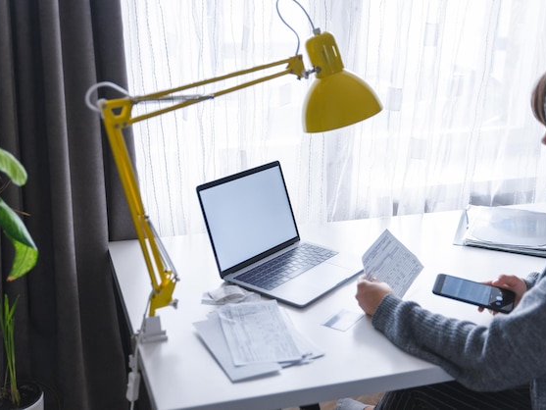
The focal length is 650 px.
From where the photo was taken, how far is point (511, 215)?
1805 mm

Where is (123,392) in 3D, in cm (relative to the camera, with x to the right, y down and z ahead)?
(-42, 52, 181)

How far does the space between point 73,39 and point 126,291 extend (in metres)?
0.62

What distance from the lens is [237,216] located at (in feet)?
4.93

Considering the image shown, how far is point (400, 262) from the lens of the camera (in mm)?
1421

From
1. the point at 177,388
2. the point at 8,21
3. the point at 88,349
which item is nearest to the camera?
the point at 177,388

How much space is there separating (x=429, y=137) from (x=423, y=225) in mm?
293

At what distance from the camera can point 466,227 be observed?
1792 mm

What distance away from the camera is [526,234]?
1.69 m

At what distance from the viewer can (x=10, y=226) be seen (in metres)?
1.21

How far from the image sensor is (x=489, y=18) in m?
1.92

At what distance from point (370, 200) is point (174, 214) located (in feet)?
1.98

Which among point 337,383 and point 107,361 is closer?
point 337,383

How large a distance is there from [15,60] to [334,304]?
3.07 ft

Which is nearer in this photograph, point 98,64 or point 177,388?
point 177,388

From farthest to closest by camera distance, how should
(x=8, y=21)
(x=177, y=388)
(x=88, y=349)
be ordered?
(x=88, y=349)
(x=8, y=21)
(x=177, y=388)

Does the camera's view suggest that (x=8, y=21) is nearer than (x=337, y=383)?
No

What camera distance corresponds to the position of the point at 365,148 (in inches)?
76.6

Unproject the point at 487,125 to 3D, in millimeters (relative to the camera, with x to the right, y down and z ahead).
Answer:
(684, -255, 2061)

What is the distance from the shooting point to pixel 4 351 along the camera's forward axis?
1.64m

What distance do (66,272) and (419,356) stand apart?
2.93 ft

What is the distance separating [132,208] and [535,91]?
2.46 feet

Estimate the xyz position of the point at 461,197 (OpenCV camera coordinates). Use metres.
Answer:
(0.61, -0.02, 2.08)
